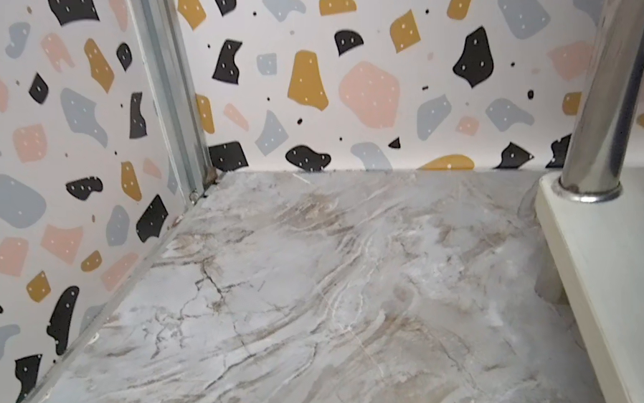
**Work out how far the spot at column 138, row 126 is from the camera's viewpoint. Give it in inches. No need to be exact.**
19 in from the camera.

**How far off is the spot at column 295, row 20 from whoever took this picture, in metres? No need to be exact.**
Roughly 0.48 m.

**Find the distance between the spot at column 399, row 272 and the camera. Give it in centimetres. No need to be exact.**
I'd estimate 34 cm.

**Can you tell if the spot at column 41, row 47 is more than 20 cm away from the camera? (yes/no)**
yes

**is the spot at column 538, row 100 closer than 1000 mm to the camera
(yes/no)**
yes

